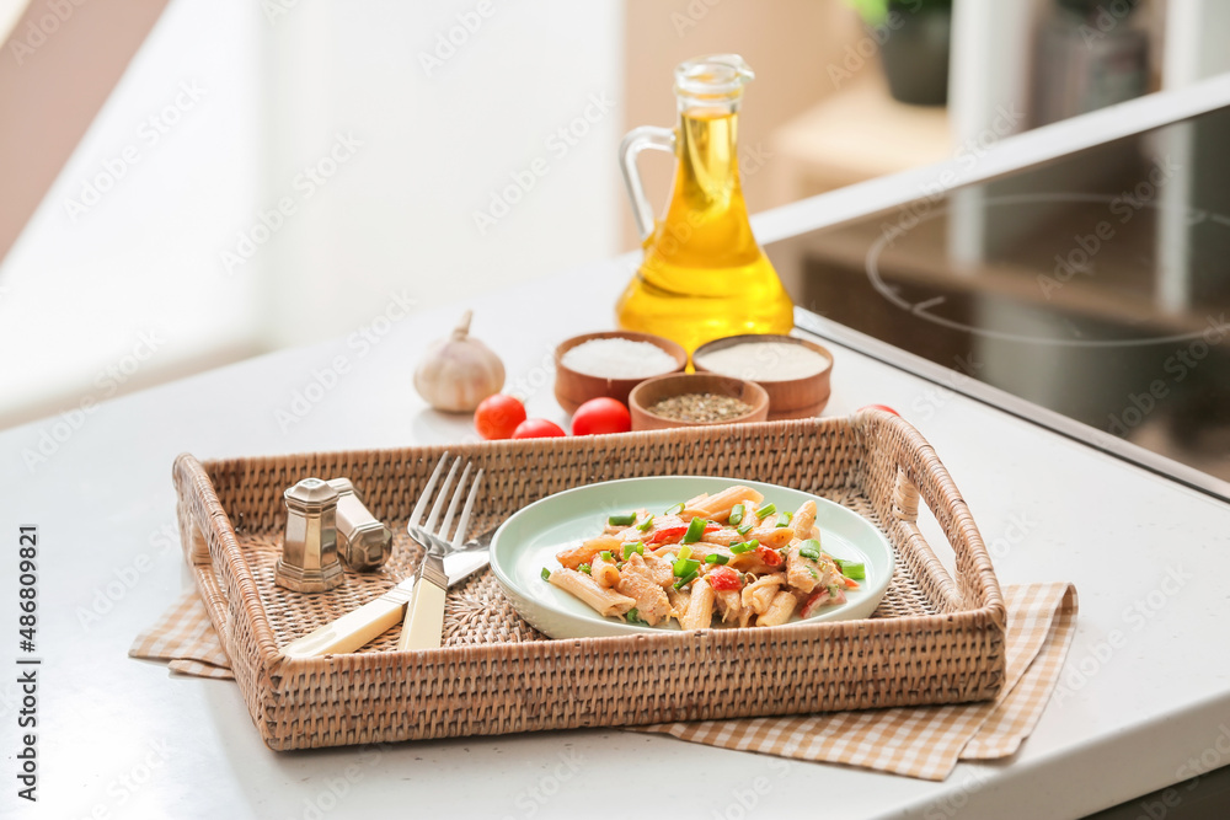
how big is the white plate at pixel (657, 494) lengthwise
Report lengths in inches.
9.1
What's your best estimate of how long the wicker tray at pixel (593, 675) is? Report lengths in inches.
16.6
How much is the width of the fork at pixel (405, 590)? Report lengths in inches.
1.1
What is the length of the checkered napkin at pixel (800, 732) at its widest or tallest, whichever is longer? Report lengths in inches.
19.1
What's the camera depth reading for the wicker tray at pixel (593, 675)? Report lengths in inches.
42.2
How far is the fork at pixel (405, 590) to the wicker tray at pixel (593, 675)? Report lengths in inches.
5.9
